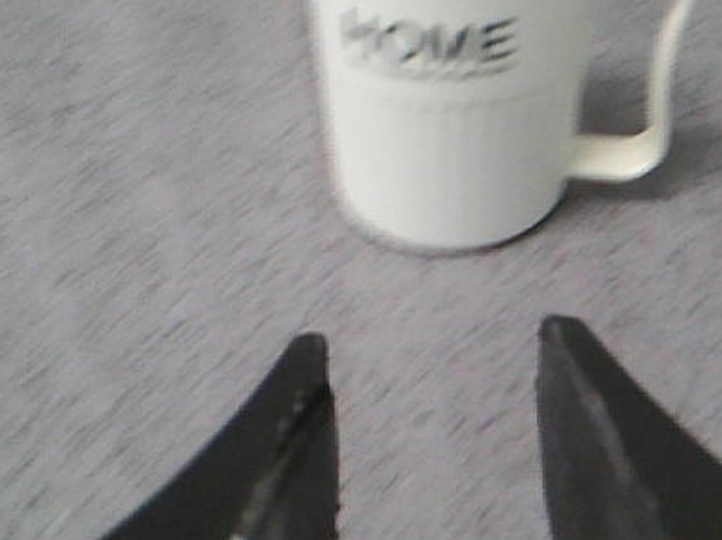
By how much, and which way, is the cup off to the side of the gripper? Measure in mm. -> 5 millimeters right
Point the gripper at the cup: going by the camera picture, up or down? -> up
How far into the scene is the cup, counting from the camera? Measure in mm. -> roughly 231 millimeters
